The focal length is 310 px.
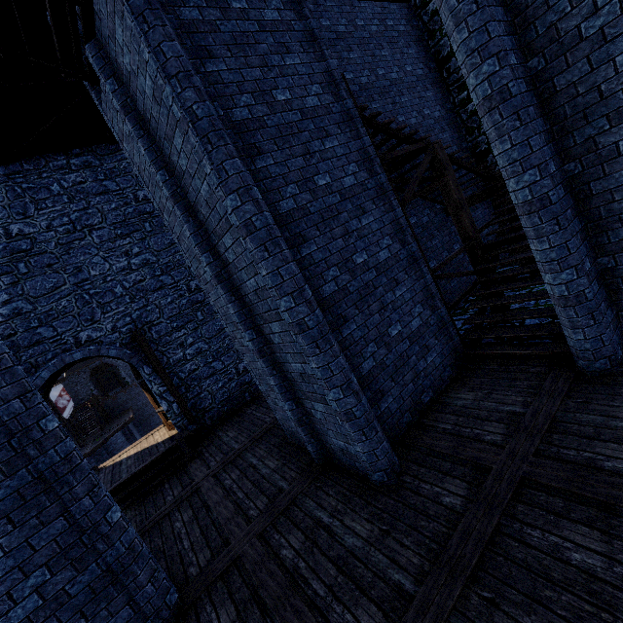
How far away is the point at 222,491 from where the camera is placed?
22.3ft

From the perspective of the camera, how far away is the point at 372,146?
6.09m

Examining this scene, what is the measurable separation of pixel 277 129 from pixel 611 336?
6056mm

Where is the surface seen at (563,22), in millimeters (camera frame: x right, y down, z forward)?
(3156, -3619, 3906)

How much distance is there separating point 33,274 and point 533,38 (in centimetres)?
1211

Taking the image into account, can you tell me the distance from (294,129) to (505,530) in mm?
6213

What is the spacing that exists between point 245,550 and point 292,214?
210 inches

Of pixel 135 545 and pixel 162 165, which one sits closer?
pixel 135 545

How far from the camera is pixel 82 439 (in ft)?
93.5

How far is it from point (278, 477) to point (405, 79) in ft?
40.4

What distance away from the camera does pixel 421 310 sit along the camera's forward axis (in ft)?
20.6

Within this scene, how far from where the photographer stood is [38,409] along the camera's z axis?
13.0 ft

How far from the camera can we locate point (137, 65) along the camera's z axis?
4184 millimetres

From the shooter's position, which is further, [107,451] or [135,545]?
[107,451]

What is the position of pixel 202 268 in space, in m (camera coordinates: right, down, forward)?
(-2.14, -0.85, 6.14)

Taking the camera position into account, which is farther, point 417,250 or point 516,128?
point 417,250

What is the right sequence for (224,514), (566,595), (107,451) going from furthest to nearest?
(107,451)
(224,514)
(566,595)

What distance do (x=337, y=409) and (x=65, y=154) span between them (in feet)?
37.1

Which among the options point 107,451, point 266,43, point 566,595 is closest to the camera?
point 566,595

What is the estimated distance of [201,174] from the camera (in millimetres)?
4324

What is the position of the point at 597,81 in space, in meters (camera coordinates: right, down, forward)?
(3.60, -2.90, 3.93)

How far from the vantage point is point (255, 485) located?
6418mm

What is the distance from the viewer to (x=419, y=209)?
386 inches
